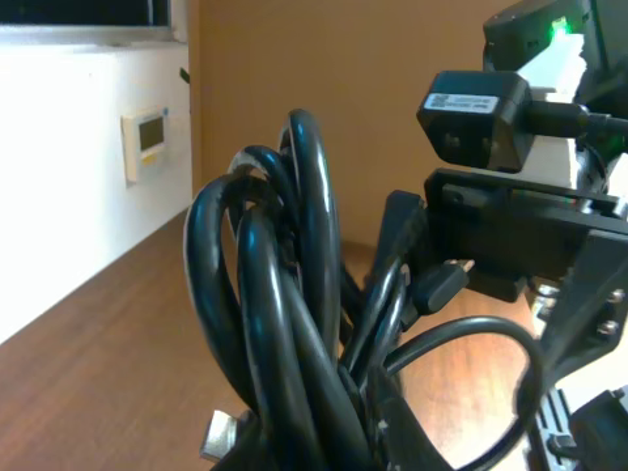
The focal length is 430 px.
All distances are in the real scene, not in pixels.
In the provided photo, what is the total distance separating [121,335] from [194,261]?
648 mm

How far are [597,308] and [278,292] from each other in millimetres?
150

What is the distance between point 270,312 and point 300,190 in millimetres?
28

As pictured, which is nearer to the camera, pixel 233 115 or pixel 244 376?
pixel 244 376

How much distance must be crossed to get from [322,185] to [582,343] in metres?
0.16

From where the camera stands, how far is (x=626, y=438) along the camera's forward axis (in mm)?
371

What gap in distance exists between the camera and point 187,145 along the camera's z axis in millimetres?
998

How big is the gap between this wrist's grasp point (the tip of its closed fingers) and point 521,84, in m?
0.14

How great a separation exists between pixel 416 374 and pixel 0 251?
1.983 feet

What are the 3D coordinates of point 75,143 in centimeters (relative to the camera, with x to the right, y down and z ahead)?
(-36.2, -14.1, 67.2)

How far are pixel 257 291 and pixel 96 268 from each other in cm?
79.6

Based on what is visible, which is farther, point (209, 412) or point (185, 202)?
point (185, 202)

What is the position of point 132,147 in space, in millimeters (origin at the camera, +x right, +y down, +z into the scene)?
(-324, -159, 787)

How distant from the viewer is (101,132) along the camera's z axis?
0.72 m

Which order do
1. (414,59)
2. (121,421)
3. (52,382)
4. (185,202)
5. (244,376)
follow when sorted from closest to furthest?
(244,376)
(121,421)
(52,382)
(414,59)
(185,202)

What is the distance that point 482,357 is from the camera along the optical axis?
69.2 centimetres

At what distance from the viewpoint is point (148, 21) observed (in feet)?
2.90

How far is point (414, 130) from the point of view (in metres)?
0.87

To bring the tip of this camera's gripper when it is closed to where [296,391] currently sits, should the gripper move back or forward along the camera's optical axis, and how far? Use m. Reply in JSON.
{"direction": "back", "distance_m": 0.026}

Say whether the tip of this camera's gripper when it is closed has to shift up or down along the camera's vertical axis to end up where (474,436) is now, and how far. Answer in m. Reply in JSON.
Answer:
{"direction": "down", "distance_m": 0.237}

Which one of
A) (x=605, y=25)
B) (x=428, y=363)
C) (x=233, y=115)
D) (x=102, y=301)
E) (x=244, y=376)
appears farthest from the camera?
(x=233, y=115)

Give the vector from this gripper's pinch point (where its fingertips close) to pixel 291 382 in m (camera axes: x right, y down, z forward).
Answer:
(-0.010, -0.010, -0.026)

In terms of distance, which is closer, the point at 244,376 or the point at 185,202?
the point at 244,376

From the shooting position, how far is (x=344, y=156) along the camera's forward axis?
3.071 feet

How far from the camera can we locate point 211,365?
622 millimetres

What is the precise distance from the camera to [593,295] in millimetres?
160

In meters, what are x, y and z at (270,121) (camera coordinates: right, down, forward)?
(-0.095, -0.253, 0.949)
